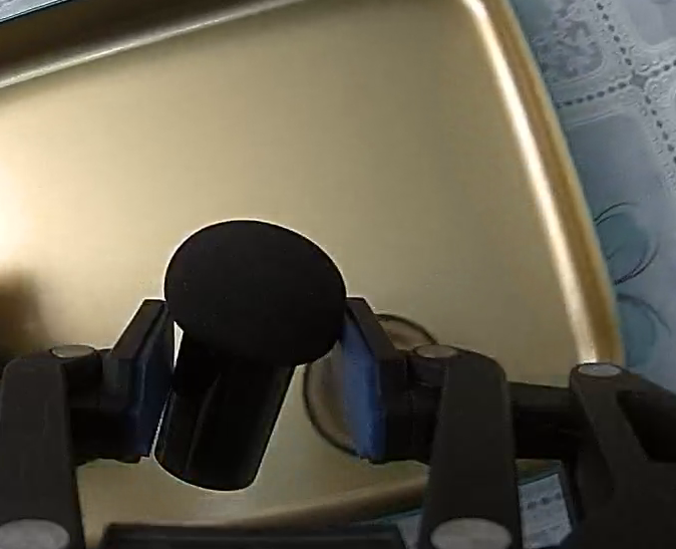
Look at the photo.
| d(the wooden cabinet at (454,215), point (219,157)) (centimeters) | wooden cabinet not found |
| point (378,248) observed depth (centimeters) | 27.1 |
| point (150,29) depth from viewpoint (centimeters) | 29.3 |
| the tray at (248,113) depth (centimeters) | 28.6 |
